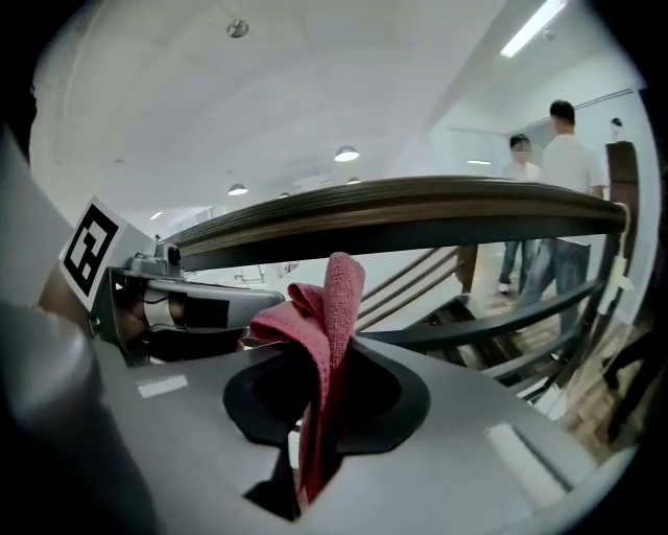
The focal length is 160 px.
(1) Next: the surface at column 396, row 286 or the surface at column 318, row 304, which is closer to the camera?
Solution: the surface at column 318, row 304
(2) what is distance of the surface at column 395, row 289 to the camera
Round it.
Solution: 5 ft.
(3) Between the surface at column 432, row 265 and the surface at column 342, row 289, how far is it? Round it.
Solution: About 5 ft.
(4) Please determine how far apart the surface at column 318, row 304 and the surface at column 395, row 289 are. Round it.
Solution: Best guess: 5 ft.
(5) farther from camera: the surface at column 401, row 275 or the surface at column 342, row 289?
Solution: The surface at column 401, row 275, by depth.
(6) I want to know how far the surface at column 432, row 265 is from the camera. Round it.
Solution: 5 ft from the camera.
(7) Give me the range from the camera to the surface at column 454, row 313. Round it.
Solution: Approximately 4 ft.
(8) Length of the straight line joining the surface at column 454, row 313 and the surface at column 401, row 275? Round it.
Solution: Somewhere around 2 ft.
